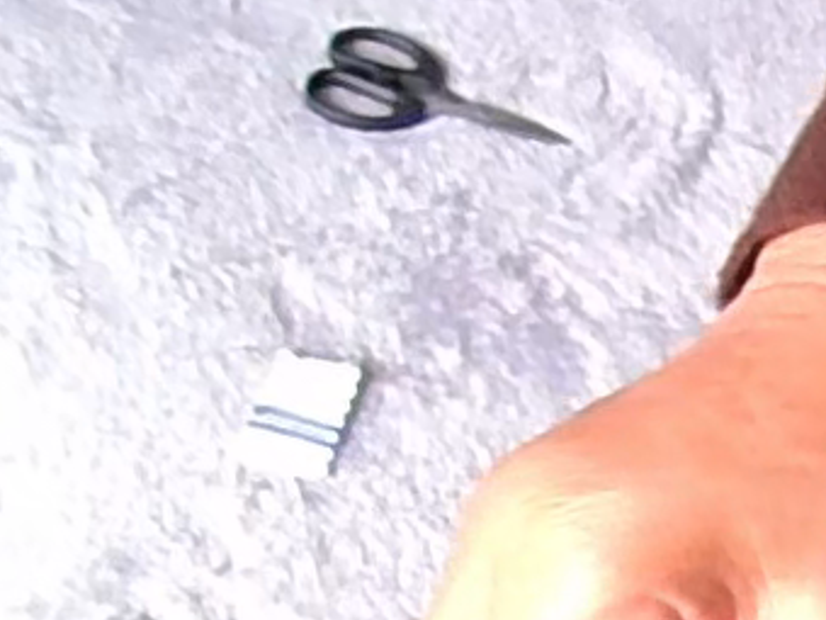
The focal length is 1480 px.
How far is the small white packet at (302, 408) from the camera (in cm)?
54.5
